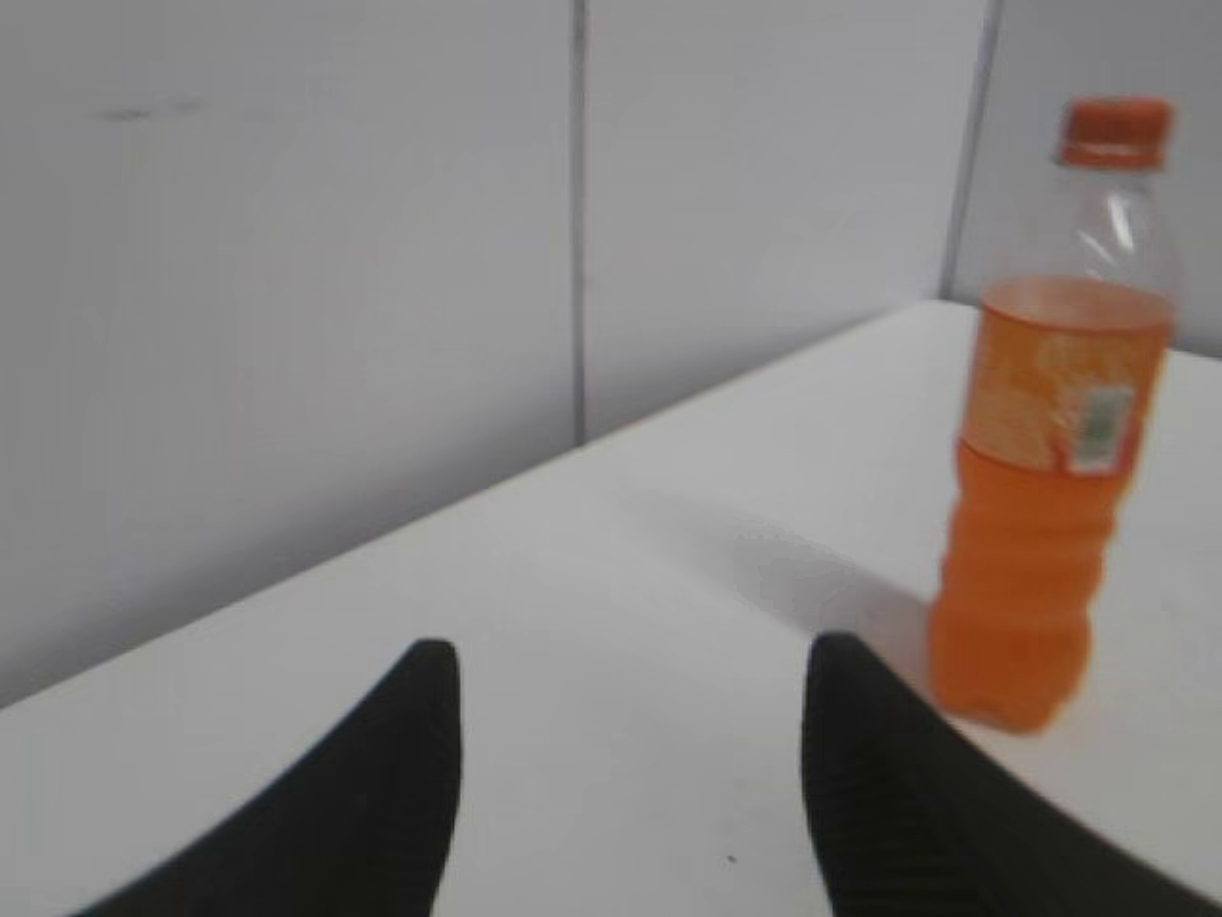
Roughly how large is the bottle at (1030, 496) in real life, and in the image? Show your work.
Real span ≈ 24.0 cm
Edge pixels: (974, 716), (1132, 98)
Span in pixels = sqrt((1132 - 974)^2 + (716 - 98)^2) = 638 px
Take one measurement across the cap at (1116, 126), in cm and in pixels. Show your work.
Real span ≈ 2.3 cm
Edge pixels: (1116, 98), (1116, 169)
Span in pixels = 169 - 98 = 71 px
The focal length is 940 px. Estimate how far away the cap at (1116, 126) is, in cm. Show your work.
Depth = focal length * real span / span in pixels = 940 * 2.3 / 71 = 30.5 cm
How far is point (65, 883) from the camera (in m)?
0.328
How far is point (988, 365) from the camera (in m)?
0.338
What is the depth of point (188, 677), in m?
0.425
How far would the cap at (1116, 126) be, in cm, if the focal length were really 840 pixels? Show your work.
Depth = focal length * real span / span in pixels = 840 * 2.3 / 71 = 27.2 cm
